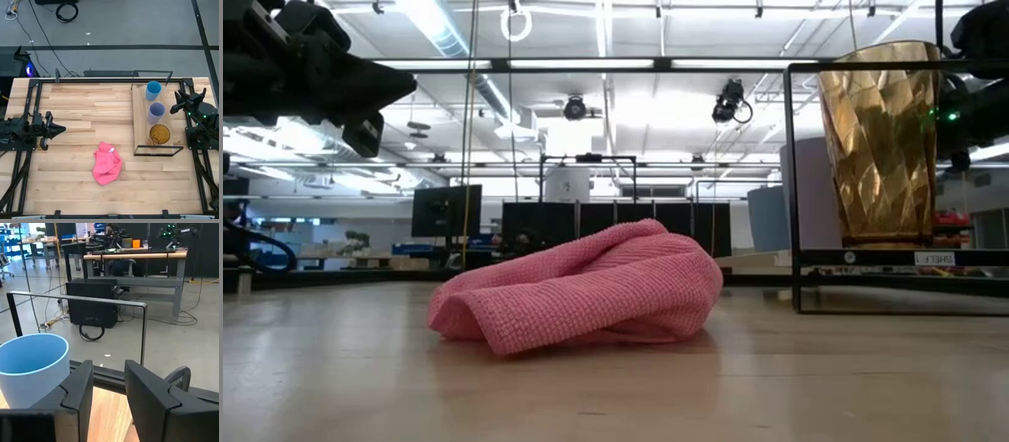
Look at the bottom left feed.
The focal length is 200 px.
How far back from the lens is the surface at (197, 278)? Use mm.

4420

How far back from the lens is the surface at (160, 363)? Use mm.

1889

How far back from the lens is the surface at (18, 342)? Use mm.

221

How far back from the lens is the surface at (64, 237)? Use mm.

3130

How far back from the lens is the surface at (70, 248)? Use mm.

3008

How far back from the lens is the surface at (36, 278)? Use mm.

4449

